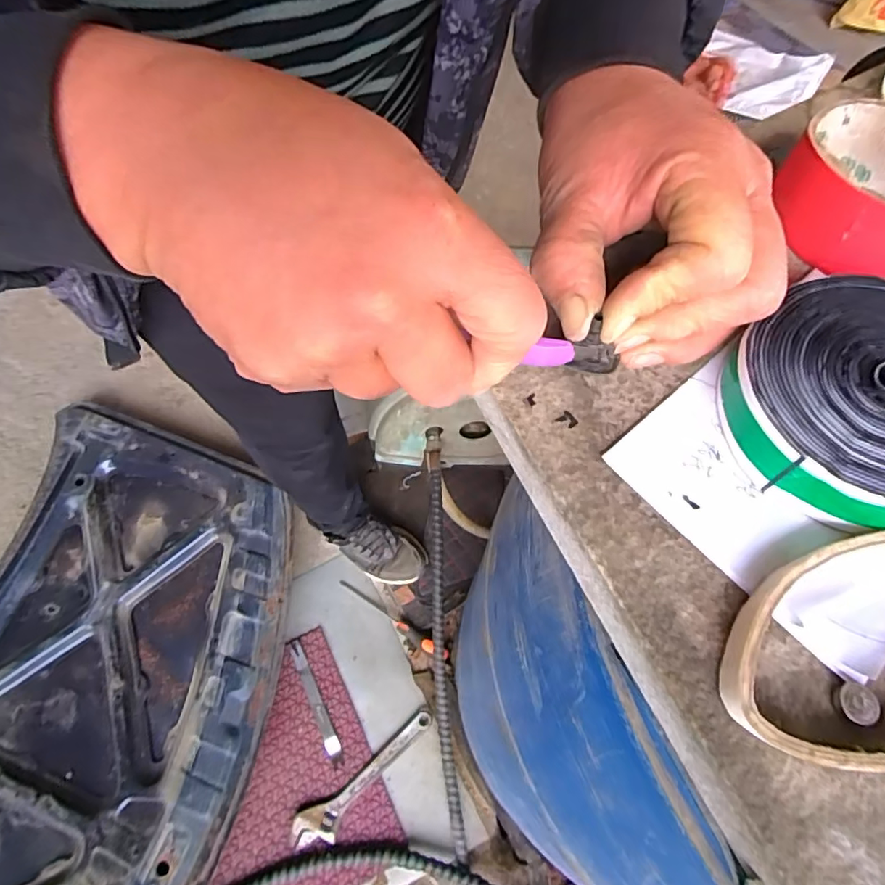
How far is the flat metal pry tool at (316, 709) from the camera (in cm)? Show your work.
Edges: (293, 639), (339, 765)
Physical span parallel to the image plane ≈ 24.7 cm
Span in pixels = √((339 − 293)² + (765 − 639)²) = 134 px
Focal length ≈ 540 px
Depth = focal length × physical span / span in pixels = 540 × 24.7 / 134 = 99.5 cm
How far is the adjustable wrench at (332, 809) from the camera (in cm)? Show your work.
Edges: (292, 842), (431, 724)
Physical span parallel to the image plane ≈ 31.5 cm
Span in pixels = √((431 − 292)² + (842 − 724)²) = 182 px
Depth = focal length × physical span / span in pixels = 540 × 31.5 / 182 = 93.5 cm
